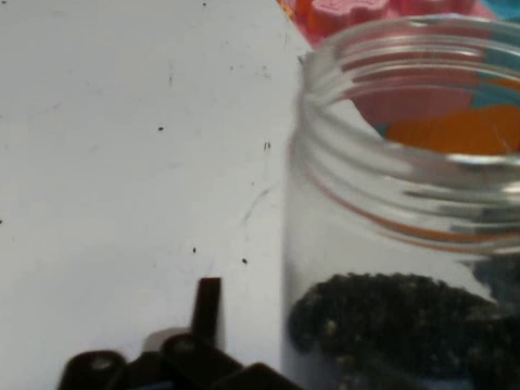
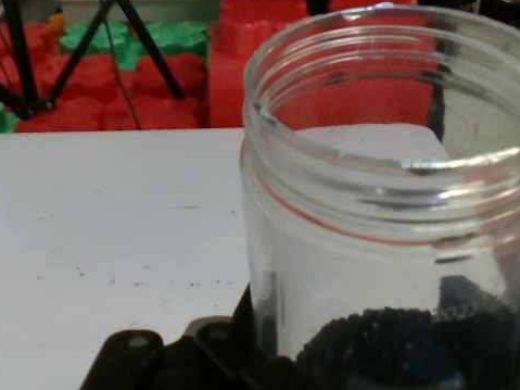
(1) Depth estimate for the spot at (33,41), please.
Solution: 47.4 in
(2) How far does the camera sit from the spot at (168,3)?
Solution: 50.1 in
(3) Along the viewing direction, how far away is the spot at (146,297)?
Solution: 23.2 in
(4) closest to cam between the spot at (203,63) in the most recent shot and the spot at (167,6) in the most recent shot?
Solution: the spot at (203,63) in the most recent shot
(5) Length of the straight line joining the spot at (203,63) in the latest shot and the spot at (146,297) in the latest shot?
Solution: 23.6 in
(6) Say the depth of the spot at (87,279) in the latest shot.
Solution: 23.9 in
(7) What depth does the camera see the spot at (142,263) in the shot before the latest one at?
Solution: 12.8 in
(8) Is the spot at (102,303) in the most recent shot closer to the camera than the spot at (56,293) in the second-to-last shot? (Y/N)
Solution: N
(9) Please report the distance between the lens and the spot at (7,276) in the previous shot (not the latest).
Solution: 12.6 in
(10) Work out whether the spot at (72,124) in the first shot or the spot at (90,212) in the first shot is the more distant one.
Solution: the spot at (72,124) in the first shot
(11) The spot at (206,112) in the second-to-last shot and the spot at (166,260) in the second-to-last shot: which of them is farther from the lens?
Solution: the spot at (206,112) in the second-to-last shot
